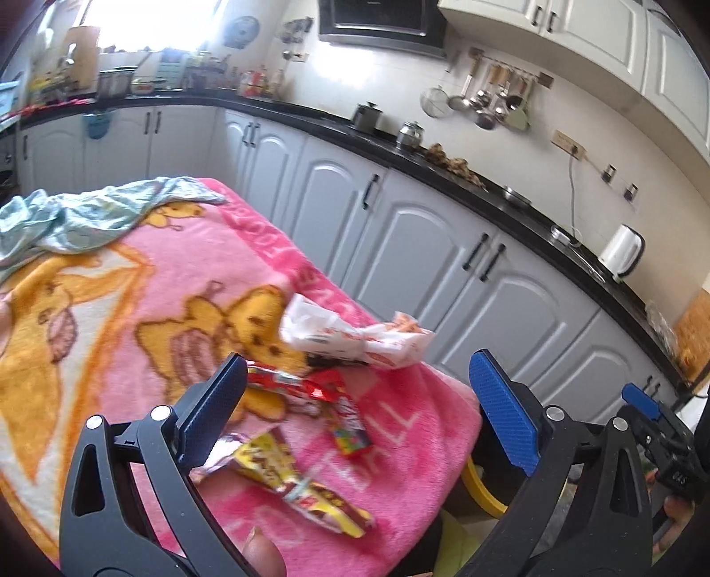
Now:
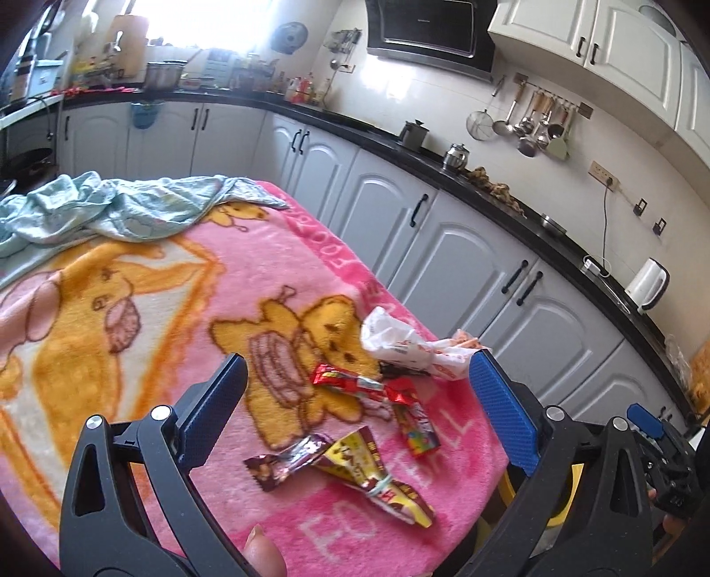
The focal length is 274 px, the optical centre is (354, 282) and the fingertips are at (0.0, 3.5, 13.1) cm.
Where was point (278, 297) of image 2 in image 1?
[204, 293]
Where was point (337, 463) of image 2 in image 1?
[246, 466]
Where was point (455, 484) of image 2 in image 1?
[399, 485]
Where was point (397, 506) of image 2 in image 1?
[319, 513]
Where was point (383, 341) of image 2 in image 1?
[300, 330]
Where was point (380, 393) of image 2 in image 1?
[298, 388]
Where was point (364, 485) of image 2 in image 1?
[279, 489]
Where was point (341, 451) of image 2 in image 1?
[250, 453]
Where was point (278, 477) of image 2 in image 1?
[195, 479]
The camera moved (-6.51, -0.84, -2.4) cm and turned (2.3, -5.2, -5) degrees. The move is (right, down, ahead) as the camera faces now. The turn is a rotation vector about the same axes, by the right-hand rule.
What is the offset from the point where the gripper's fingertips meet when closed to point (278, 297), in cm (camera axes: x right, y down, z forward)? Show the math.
In image 1: (204, 293)
Lens distortion: too large to triangulate
Depth by eye ~ 35.9 cm
Right of the camera ~ -10.4 cm
Down from the camera ~ 2.0 cm
Offset = (right, down, depth) - fingertips = (-10.4, 2.0, 35.9) - (0.0, 3.5, 13.1) = (-10.4, -1.5, 22.8) cm
If I closed now, would that point be between the fingertips? no
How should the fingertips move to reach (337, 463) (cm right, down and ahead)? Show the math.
In image 1: (246, 466)
Lens distortion: too large to triangulate
Depth by eye ~ 18.3 cm
Right of the camera ~ -1.3 cm
Down from the camera ~ 14.4 cm
Offset = (right, down, depth) - fingertips = (-1.3, 14.4, 18.3) - (0.0, 3.5, 13.1) = (-1.3, 10.9, 5.2) cm
If I closed now, would that point be between the fingertips? no
